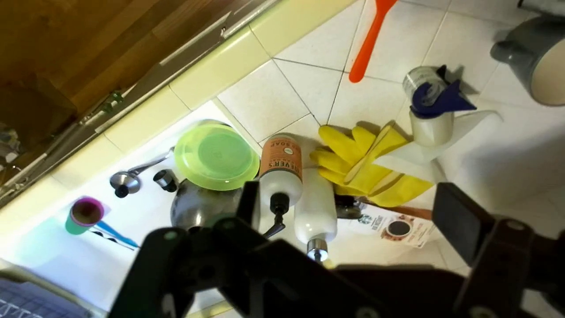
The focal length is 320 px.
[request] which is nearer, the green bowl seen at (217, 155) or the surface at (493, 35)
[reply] Looking at the green bowl seen at (217, 155) and the surface at (493, 35), what sits nearer the lens is the surface at (493, 35).
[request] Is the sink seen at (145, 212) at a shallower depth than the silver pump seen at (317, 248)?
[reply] no
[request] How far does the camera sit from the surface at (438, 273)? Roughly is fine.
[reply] The surface at (438, 273) lies at roughly 9 cm from the camera.
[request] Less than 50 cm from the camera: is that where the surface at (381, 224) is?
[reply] no
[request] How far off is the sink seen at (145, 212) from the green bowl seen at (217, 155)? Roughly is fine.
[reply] In the real scene, the green bowl seen at (217, 155) and the sink seen at (145, 212) are separated by 32 cm, point to point.
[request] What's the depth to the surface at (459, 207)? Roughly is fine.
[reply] Relative to the camera, the surface at (459, 207) sits at a depth of 14 cm.
